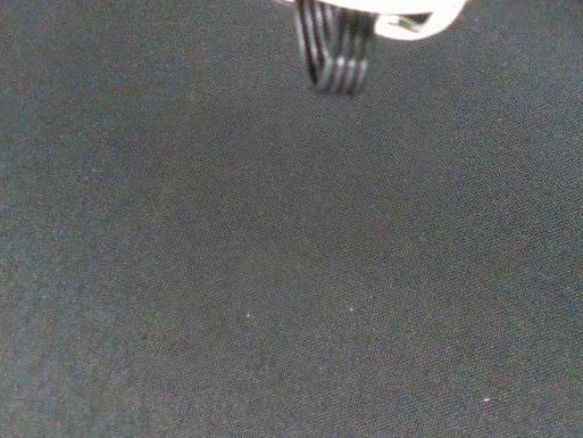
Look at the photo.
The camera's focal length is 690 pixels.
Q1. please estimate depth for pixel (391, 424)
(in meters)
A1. I'd estimate 0.195 m.

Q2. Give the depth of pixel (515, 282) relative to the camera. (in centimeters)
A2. Roughly 19.6 cm from the viewpoint.

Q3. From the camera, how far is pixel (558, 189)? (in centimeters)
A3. Pixel (558, 189) sits about 19.7 cm away.

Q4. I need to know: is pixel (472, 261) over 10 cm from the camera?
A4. Yes.

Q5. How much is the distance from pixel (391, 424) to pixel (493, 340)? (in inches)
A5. It comes to 1.5 in.

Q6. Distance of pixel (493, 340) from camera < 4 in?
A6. No.

